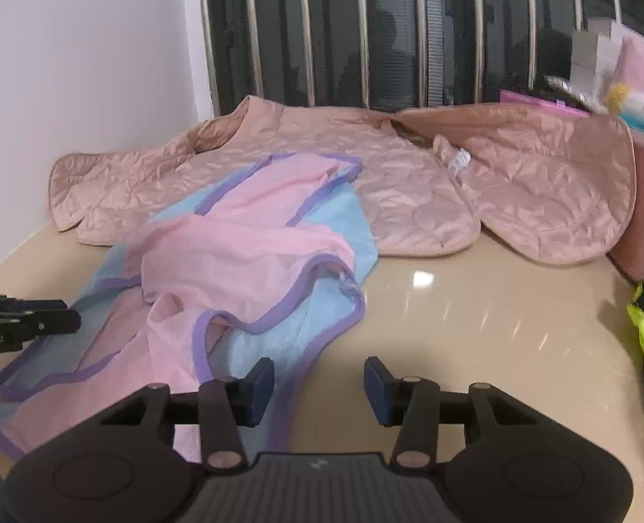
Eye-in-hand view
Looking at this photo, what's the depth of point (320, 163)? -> 43.7 cm, roughly.
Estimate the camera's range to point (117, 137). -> It's roughly 60.7 cm from the lens.
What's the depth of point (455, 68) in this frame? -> Roughly 66.5 cm.
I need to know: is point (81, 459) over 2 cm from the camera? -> Yes
